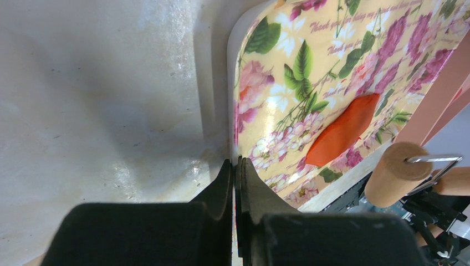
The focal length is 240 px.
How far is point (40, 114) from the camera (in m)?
0.08
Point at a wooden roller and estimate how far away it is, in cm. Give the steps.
Location: (397, 177)
Edge pixels: (382, 157), (410, 191)
Apparent size = √((410 - 382)² + (191 - 157)²) = 44 px
True size ≈ 3.2 cm
Distance = focal length · true size / apparent size = 240 · 3.2 / 44 = 17.5 cm
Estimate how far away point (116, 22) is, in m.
0.07
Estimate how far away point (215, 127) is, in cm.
13.0
